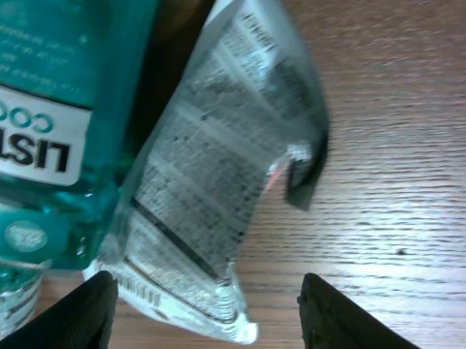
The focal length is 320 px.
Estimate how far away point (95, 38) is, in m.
0.078
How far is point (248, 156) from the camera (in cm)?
9.2
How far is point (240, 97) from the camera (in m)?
0.090
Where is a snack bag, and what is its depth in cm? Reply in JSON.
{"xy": [240, 132], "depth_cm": 9.1}
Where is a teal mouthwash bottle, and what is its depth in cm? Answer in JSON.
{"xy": [19, 67], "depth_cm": 7.7}
